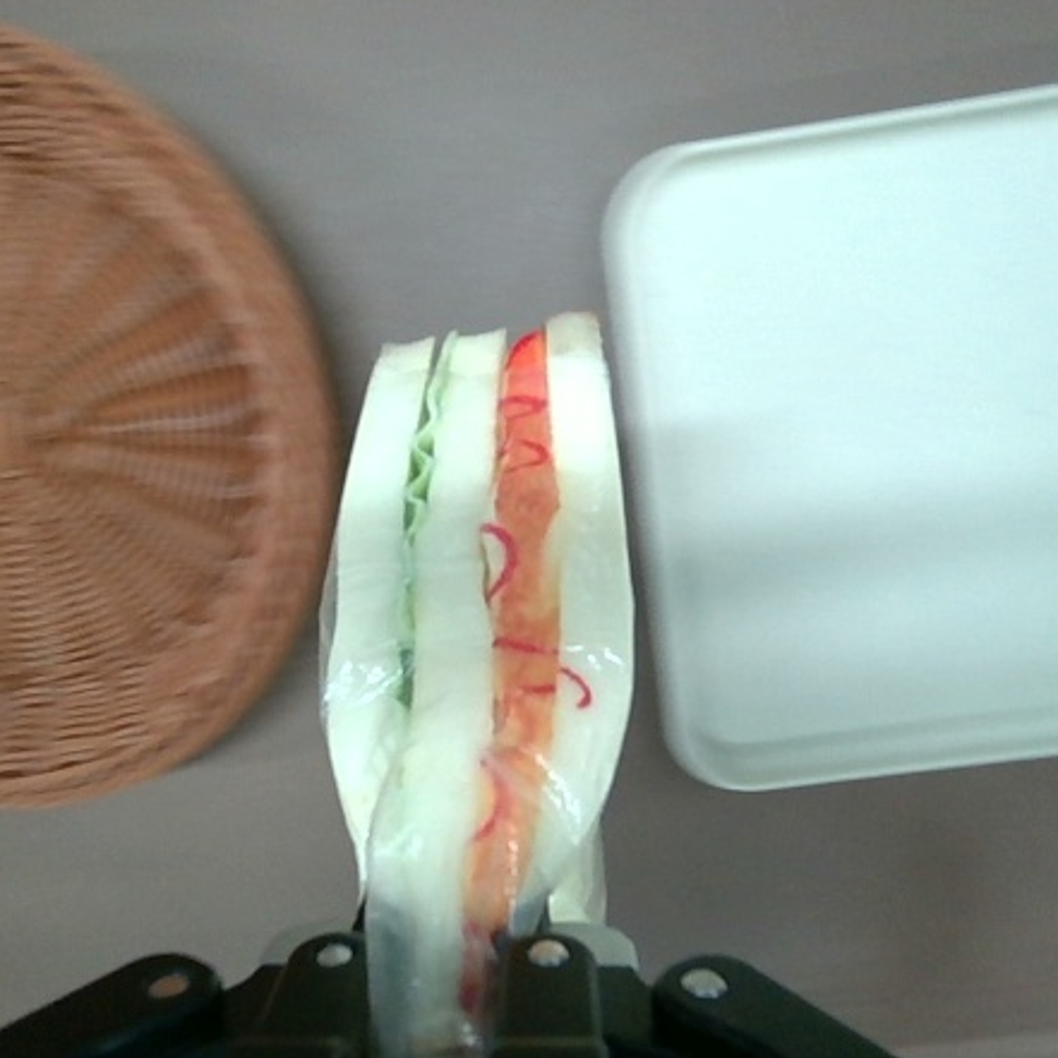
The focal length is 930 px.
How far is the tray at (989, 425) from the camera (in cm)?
38.2
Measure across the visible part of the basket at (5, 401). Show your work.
Actual span ≈ 27.8 cm
Edges: (52, 46), (52, 802)
Apparent span = 802 - 46 = 756 px
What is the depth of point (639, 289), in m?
0.37
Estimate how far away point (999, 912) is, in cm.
42.6
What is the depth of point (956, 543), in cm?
38.7
